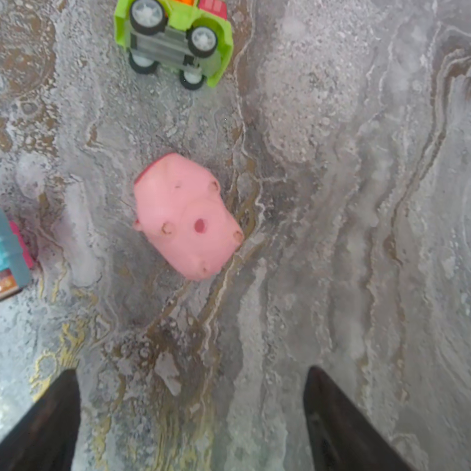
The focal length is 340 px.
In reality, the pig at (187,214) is 4.3 cm wide.
